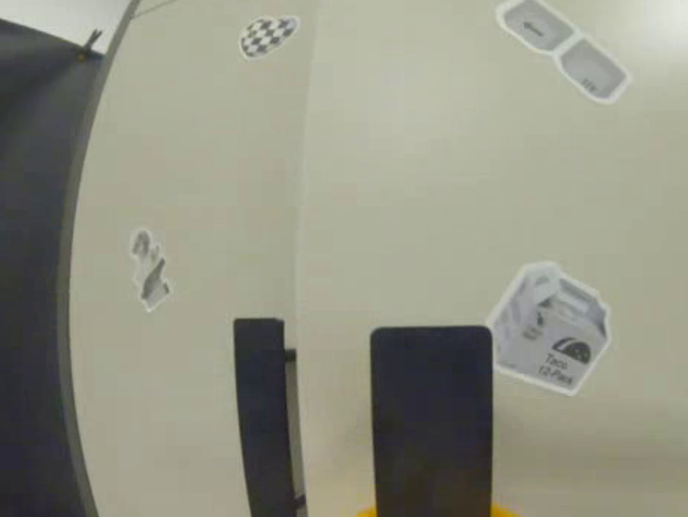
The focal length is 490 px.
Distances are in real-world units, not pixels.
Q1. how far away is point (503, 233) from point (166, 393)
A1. Straight line: 253 mm.

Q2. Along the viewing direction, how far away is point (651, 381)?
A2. Approximately 166 mm.

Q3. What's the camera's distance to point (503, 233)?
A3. Close to 179 mm.

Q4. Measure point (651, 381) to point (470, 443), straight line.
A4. Approximately 116 mm.

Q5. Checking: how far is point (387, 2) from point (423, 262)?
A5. Close to 145 mm.

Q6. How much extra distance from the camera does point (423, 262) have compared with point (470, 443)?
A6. Close to 71 mm.

